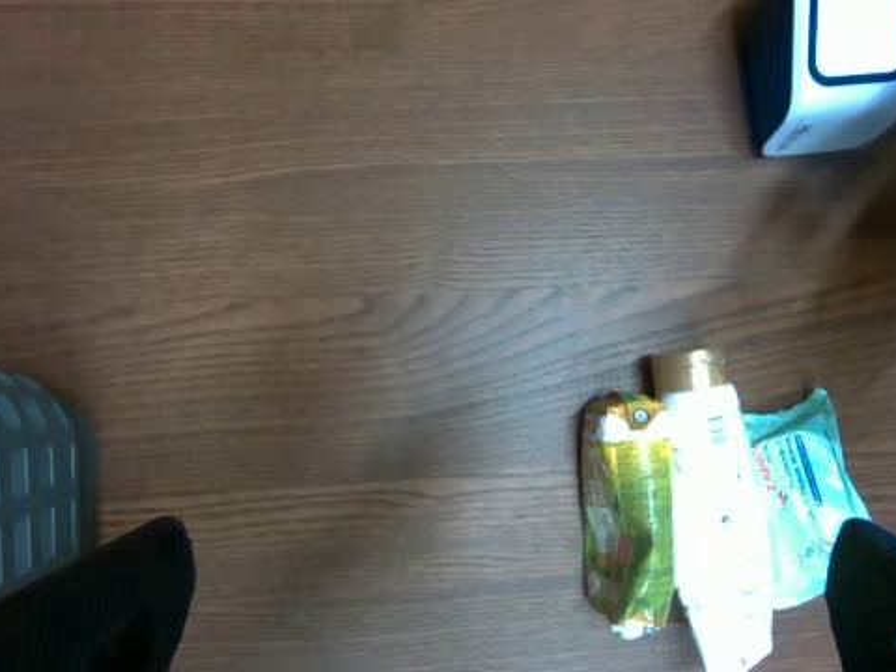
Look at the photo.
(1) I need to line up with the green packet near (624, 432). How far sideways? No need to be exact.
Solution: 7 centimeters to the right, approximately.
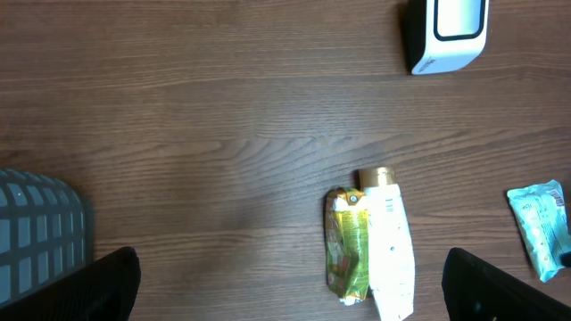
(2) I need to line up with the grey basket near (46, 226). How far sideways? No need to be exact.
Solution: 23 centimeters to the left, approximately.
